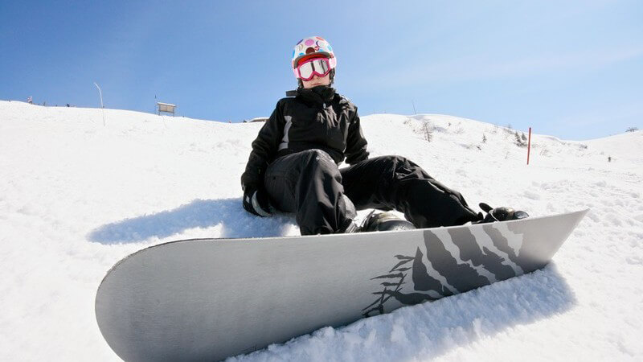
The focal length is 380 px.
Which is the more faraway one, the snowboard boot located at (x=384, y=223) or the pink patterned helmet located at (x=313, y=51)? the pink patterned helmet
the pink patterned helmet located at (x=313, y=51) broader than 0.1 meters
Answer yes or no. yes
How far from the snowboard boot located at (x=384, y=223) is the pink patterned helmet located at (x=313, y=51)? 1.21 meters
